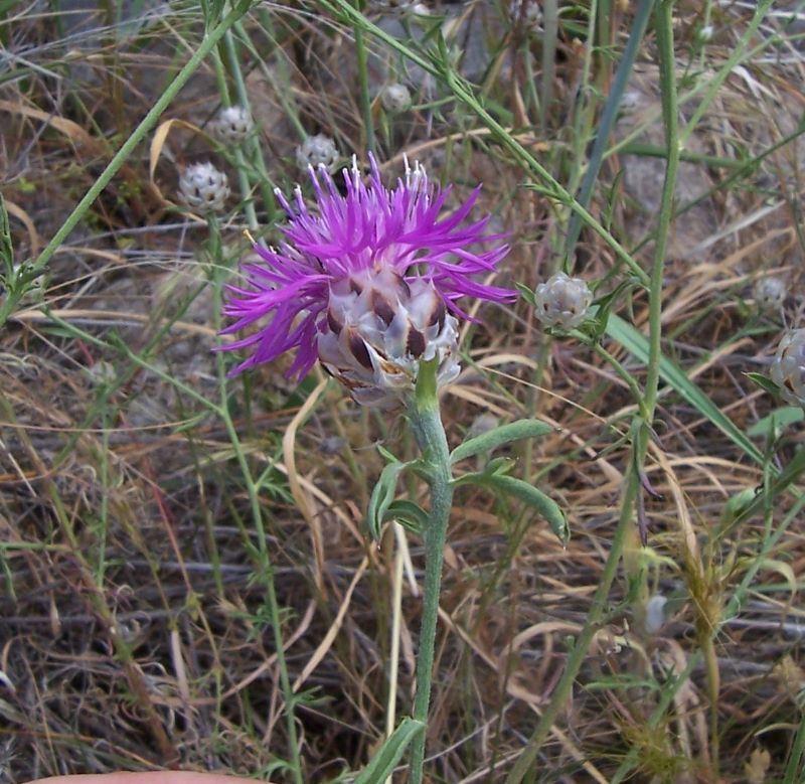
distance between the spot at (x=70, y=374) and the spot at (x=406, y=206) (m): 0.15
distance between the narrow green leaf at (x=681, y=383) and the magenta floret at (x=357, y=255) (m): 0.11
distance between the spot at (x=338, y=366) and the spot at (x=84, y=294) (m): 0.17
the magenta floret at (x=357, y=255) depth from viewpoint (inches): 8
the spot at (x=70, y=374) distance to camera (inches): 14
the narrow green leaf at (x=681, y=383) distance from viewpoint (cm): 30
